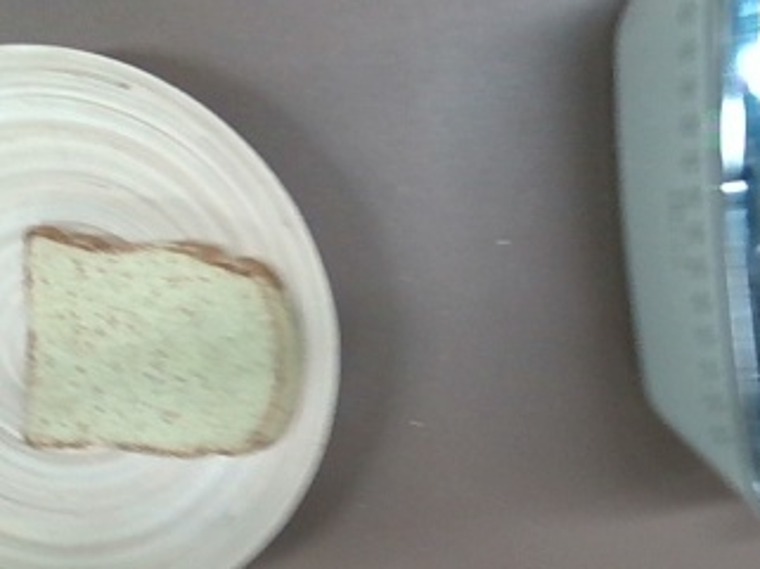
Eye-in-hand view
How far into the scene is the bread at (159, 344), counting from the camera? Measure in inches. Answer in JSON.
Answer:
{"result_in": 18.7}
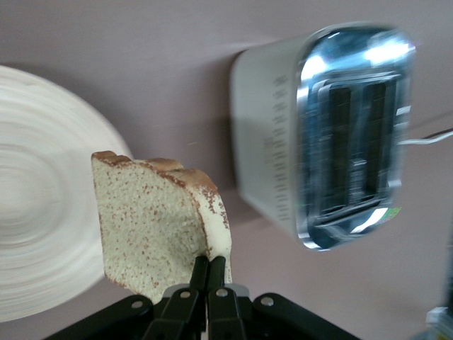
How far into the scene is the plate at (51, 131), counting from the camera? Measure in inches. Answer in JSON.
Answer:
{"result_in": 12.4}
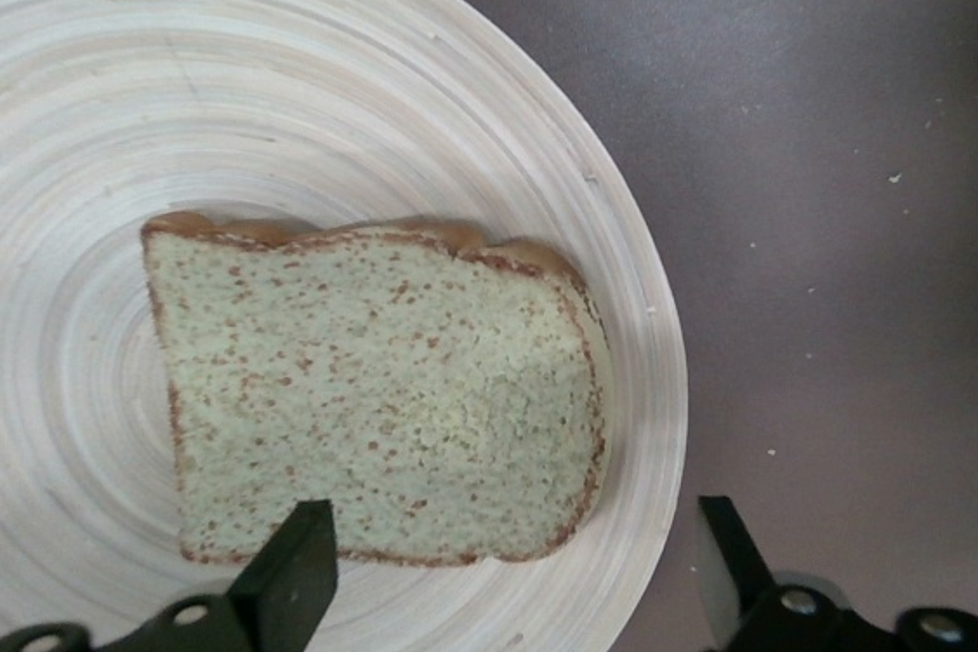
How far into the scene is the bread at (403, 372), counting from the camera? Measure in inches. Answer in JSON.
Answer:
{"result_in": 8.2}
